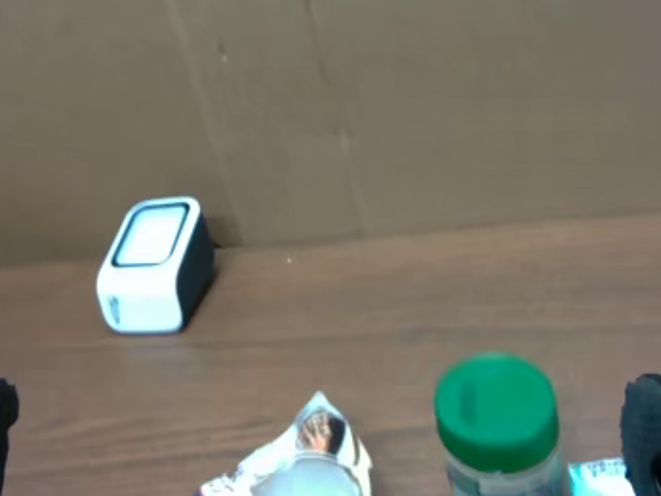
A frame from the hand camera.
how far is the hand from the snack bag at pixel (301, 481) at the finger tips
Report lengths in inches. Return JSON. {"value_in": 11.9}
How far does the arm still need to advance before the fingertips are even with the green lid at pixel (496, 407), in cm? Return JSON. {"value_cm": 17.8}
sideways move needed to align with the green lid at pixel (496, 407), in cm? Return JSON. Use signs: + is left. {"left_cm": -8.9}
